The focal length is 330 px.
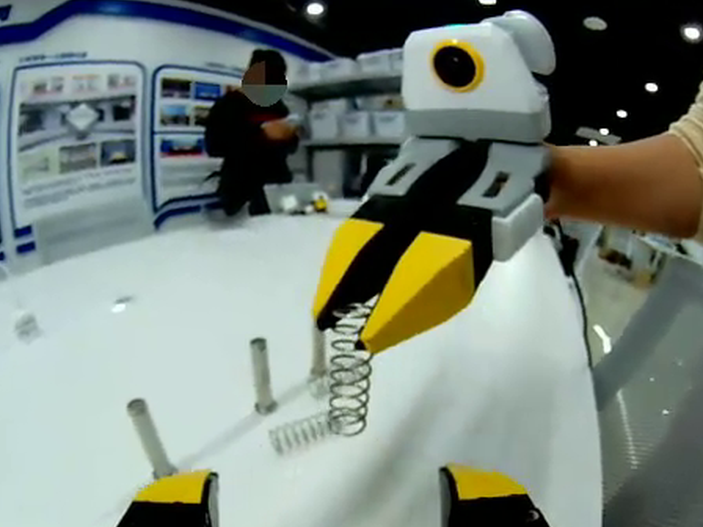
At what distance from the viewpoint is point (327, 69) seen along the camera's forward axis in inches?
104.59

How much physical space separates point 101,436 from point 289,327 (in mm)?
233

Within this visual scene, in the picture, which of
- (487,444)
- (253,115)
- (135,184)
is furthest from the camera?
(135,184)

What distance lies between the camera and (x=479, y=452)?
18.7 cm

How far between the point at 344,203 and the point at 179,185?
4.761ft

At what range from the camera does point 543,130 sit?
14.2 cm

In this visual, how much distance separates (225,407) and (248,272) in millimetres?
370

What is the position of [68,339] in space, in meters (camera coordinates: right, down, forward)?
(-0.344, 0.078, 0.290)

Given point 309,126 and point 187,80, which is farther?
point 309,126

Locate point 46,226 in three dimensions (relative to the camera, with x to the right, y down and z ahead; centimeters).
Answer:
(-89.4, -16.0, 68.0)

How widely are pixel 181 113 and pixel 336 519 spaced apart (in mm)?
2570

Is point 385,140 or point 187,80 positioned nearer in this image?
point 187,80

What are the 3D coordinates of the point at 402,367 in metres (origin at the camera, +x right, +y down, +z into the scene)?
(0.048, 0.094, 0.292)

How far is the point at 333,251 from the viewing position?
0.131 m

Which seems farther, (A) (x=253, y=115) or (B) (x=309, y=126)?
(B) (x=309, y=126)

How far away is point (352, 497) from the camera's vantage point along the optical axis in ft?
0.499

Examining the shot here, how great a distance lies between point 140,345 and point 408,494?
30.2 centimetres

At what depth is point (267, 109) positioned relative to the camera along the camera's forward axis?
60.20 inches

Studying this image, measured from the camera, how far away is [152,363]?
26.9cm

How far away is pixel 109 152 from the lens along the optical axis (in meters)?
1.632

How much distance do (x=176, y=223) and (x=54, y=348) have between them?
7.126ft

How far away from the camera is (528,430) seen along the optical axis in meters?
0.205

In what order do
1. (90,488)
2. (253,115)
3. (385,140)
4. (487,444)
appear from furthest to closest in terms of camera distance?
(385,140)
(253,115)
(487,444)
(90,488)
